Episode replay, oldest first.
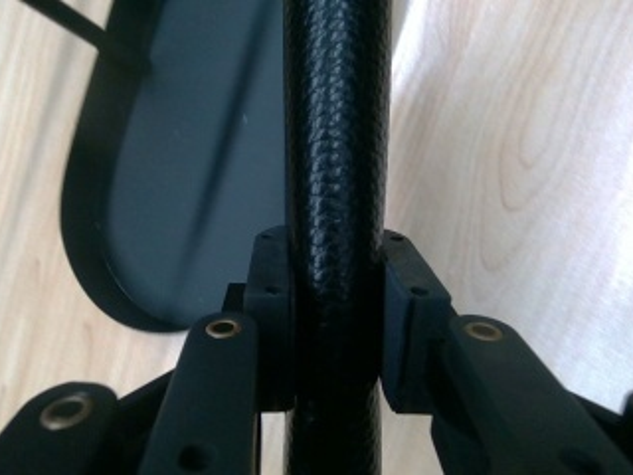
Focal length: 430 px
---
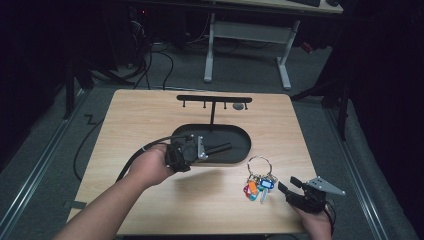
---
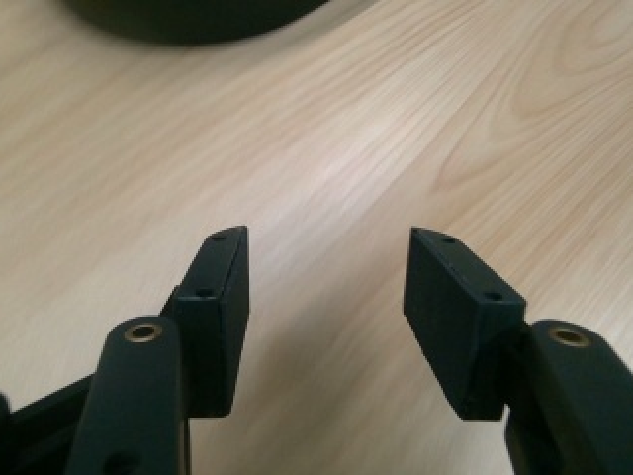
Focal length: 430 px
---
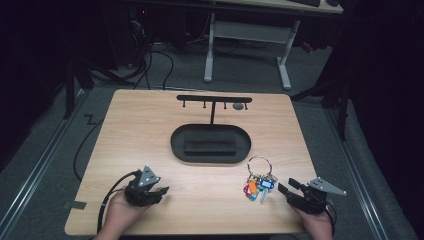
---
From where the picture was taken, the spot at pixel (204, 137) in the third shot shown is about 15.4 cm away.
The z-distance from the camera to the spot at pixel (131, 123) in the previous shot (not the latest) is 15.6 cm.
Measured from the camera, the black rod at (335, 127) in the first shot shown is 8.5 cm away.
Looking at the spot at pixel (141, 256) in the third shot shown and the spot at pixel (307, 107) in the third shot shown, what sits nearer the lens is the spot at pixel (141, 256) in the third shot shown.
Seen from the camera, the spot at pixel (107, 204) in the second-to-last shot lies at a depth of 14.0 cm.
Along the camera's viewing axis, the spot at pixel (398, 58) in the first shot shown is 22.8 cm out.
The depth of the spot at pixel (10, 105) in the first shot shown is 31.6 cm.
